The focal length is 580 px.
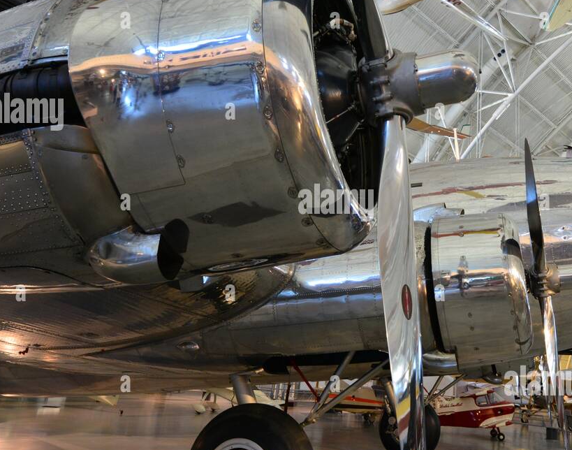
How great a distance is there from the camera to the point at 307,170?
263 centimetres

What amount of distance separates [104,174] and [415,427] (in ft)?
6.11

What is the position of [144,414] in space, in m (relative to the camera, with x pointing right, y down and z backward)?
(-4.37, 5.93, -18.59)

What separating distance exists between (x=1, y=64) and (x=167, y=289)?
5.55 feet

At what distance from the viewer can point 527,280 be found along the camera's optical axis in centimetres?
531

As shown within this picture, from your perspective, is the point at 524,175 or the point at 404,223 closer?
the point at 404,223

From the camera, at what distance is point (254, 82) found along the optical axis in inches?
101

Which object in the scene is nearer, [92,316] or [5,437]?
[92,316]

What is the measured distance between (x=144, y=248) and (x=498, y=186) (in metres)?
4.84

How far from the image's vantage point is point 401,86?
3.02 m

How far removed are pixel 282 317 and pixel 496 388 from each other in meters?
17.0

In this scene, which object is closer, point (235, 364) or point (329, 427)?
point (235, 364)

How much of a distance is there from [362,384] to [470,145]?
20.5 meters

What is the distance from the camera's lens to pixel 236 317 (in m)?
4.70

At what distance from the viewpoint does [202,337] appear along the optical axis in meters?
4.93

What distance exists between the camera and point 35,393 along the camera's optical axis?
747 centimetres

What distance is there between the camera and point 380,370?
5322mm

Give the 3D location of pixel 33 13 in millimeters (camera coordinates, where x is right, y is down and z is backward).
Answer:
(-1306, -1100, -3195)

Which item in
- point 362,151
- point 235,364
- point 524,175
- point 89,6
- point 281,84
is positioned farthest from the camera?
point 524,175

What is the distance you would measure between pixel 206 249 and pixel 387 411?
320 inches

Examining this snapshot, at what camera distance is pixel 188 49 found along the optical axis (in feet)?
8.76

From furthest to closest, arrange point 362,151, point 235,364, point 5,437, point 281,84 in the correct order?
1. point 5,437
2. point 235,364
3. point 362,151
4. point 281,84

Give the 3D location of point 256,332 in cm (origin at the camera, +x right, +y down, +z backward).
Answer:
(-23, 87, -476)
